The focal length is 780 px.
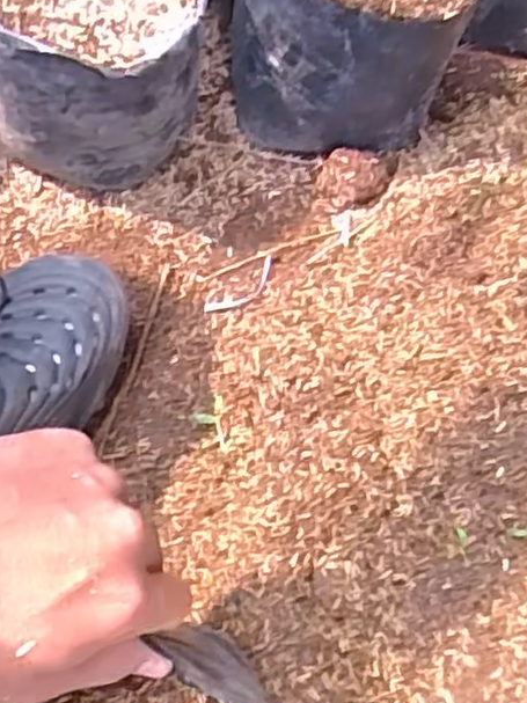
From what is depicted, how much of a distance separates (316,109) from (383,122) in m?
0.053

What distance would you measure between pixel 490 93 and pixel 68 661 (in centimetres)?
56.4

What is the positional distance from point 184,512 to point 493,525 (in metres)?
0.194

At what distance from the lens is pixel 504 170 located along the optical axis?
584 mm

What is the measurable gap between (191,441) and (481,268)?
231 mm

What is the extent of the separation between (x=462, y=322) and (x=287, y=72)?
0.216 metres

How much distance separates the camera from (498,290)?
1.739 feet

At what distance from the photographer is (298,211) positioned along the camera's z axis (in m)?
0.607

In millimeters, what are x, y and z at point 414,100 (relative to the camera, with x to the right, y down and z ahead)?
(111, -185, 566)

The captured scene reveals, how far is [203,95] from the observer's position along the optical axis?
0.650m

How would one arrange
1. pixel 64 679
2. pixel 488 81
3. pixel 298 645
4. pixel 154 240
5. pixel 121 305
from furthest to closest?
1. pixel 488 81
2. pixel 154 240
3. pixel 121 305
4. pixel 298 645
5. pixel 64 679

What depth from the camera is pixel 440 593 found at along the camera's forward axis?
19.80 inches

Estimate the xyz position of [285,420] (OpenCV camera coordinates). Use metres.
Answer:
(0.013, 0.041, 0.480)

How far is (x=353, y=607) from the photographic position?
469mm

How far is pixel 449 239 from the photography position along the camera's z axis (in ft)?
1.791

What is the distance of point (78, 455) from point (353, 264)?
11.86 inches

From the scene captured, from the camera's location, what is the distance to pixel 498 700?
1.593 feet

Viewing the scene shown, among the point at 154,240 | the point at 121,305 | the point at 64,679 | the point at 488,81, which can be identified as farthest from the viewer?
the point at 488,81

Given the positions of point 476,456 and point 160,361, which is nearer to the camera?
point 476,456

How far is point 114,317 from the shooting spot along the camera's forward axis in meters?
0.499

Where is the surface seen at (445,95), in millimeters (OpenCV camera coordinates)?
(154, -218, 654)

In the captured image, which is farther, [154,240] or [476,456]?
[154,240]

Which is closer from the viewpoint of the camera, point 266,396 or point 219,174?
point 266,396
